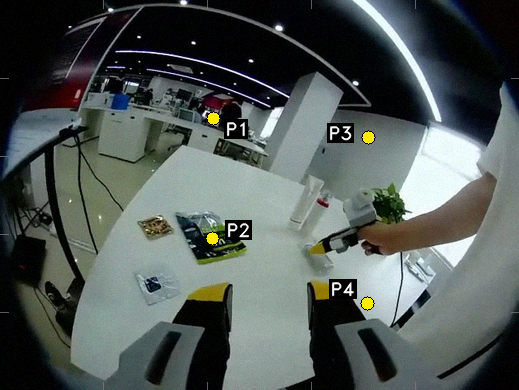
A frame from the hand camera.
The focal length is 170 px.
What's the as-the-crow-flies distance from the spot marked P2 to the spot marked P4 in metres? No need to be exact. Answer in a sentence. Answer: The spot marked P4 lies at a distance from the spot marked P2 of about 0.43 m.
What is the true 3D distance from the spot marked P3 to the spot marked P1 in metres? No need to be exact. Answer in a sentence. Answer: The actual distance between the spot marked P3 and the spot marked P1 is close to 4.04 m.
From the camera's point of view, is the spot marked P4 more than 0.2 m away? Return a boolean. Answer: True
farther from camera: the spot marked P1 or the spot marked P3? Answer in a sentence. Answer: Of the spot marked P1 and the spot marked P3, the one with the larger depth is the spot marked P1.
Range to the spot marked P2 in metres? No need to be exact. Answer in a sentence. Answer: The picture puts the spot marked P2 at a depth of 0.35 m.
